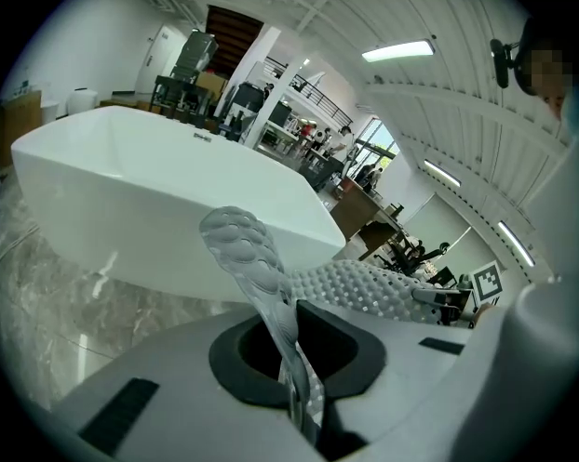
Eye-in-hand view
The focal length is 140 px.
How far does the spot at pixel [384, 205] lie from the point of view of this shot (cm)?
around 477.8 cm
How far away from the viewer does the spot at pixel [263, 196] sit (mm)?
around 461 mm
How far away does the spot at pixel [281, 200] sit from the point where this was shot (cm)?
around 51.3 cm
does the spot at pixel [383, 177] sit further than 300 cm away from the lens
yep
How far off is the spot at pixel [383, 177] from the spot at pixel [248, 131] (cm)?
around 534.4 cm
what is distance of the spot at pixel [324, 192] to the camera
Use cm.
around 380.7 cm
